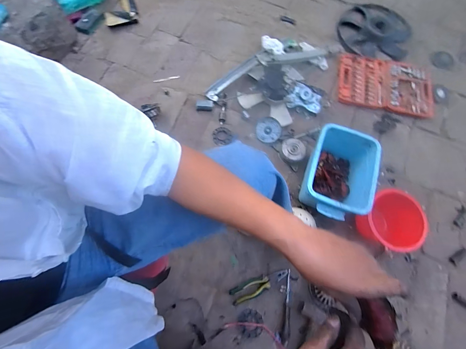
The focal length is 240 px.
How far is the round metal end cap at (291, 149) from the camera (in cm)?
86.4
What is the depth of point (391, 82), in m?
0.96
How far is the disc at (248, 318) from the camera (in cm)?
71.2
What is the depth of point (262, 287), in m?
0.73
